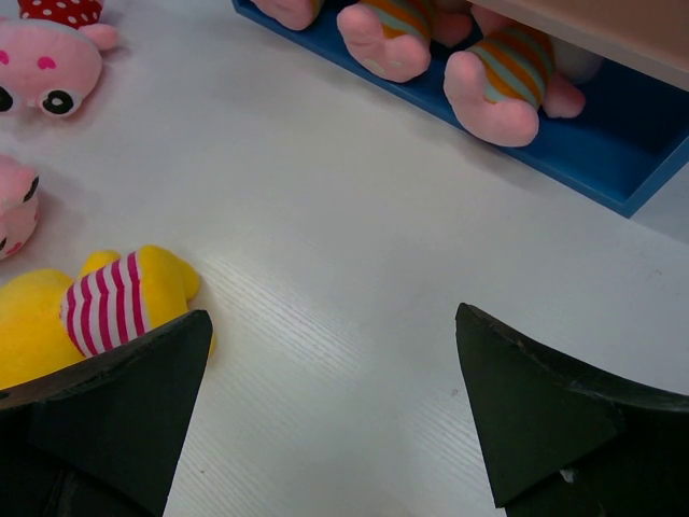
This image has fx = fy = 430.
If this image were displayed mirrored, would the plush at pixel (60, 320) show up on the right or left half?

Right.

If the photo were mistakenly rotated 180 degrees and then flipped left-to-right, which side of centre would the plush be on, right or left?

Left.

